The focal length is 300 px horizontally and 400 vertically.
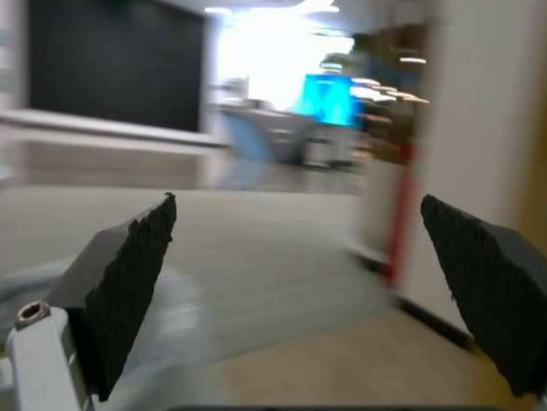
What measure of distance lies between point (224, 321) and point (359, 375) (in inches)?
17.84

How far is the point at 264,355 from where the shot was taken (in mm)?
901

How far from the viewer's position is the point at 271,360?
88.9cm

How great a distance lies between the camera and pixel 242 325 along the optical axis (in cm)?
101.9

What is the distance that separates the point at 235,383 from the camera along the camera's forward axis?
2.569ft

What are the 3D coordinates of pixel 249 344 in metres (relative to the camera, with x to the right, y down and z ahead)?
(-0.074, 0.327, 0.938)

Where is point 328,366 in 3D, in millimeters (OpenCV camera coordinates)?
(165, 364, 900)

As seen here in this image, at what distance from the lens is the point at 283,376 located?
2.735 ft

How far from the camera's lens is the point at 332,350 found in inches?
38.30

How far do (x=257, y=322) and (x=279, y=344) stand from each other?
118 mm

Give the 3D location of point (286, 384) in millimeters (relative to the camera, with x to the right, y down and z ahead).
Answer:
(35, 362, 807)

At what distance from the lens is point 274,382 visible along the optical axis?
2.653 feet

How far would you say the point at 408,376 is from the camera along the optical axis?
2.991 feet

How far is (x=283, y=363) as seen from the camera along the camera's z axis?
0.881 m
